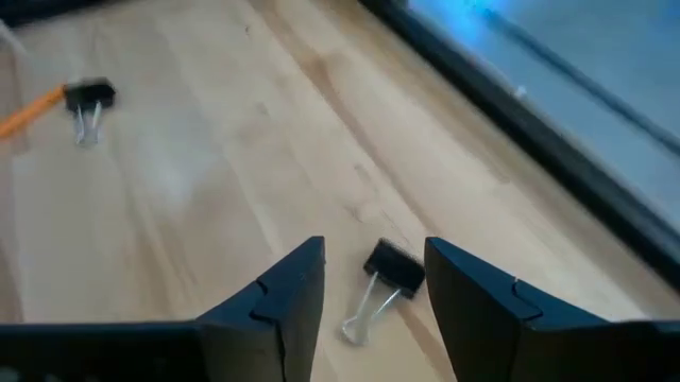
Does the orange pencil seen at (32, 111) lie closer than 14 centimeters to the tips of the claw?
Nope.
